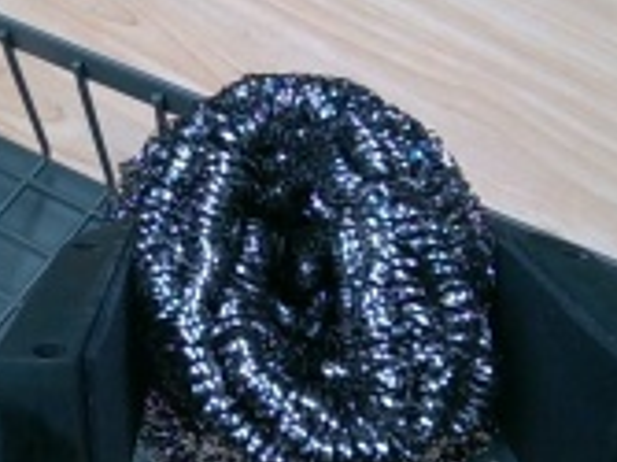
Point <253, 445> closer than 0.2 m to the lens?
yes
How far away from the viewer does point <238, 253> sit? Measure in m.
roughly 0.096 m
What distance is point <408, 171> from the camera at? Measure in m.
roughly 0.102 m
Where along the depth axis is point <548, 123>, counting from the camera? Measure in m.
roughly 0.341 m
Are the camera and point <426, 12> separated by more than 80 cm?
no
